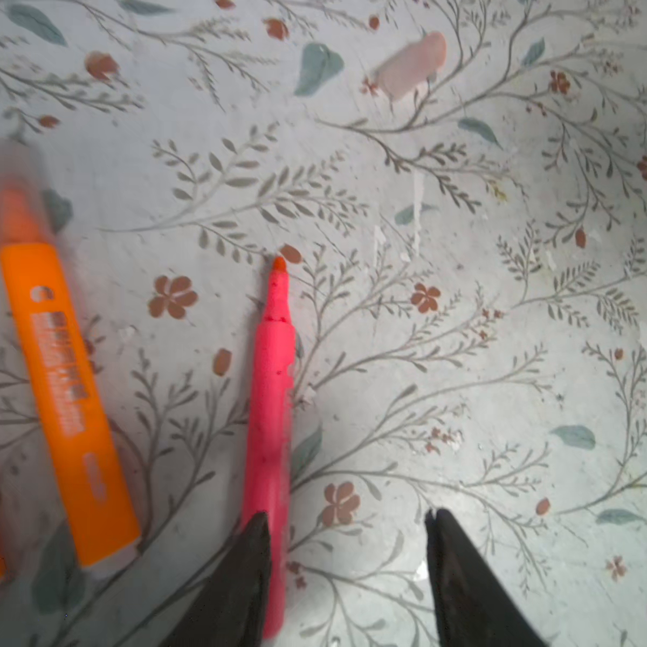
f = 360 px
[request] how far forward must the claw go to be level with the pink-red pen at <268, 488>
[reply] 2.2 cm
